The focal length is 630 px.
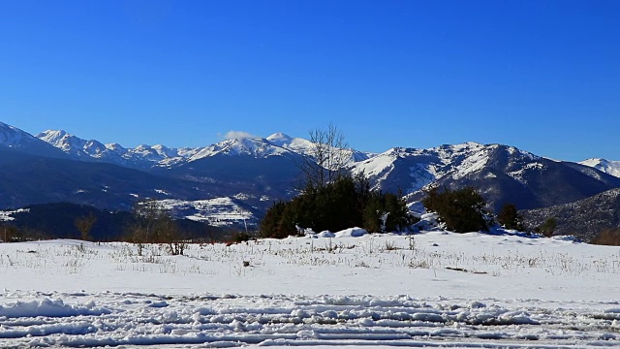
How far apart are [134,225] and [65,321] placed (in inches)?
1462

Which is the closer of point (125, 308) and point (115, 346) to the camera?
point (115, 346)

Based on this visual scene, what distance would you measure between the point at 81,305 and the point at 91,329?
1264 mm

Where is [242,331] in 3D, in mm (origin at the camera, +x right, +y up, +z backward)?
(-748, -1739, -7039)

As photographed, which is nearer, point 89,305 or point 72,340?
point 72,340

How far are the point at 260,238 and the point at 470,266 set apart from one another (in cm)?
1479

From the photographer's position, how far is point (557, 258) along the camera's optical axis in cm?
1806

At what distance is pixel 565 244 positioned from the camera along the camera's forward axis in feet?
73.4

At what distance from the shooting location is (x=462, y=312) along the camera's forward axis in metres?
8.08

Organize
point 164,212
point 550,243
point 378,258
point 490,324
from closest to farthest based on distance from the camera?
point 490,324, point 378,258, point 550,243, point 164,212

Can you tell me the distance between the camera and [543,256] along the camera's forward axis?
18531 mm

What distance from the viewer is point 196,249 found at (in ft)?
68.1

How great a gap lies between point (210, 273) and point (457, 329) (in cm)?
687

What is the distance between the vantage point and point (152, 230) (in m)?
34.5

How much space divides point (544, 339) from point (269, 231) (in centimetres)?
2496

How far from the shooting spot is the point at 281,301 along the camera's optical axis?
8.69 m

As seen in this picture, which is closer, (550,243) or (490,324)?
(490,324)

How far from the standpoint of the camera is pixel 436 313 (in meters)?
8.11

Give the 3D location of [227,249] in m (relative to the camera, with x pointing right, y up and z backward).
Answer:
(-2.76, -2.50, -21.12)

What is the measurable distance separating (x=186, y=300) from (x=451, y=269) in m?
7.62

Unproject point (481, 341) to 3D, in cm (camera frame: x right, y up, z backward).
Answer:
(184, -179, -679)

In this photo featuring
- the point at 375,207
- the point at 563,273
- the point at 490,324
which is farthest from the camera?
the point at 375,207

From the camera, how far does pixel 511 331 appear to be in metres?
7.31
